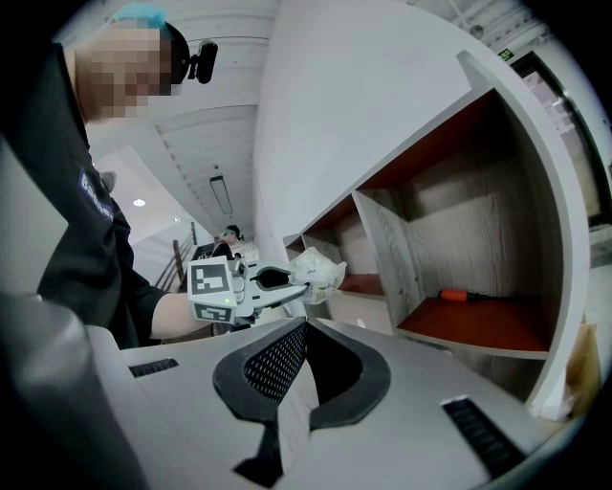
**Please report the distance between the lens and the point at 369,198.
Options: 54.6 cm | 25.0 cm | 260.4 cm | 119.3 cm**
25.0 cm

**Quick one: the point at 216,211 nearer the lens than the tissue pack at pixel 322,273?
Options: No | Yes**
No

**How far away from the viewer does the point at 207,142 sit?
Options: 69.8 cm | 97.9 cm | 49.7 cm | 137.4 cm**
137.4 cm

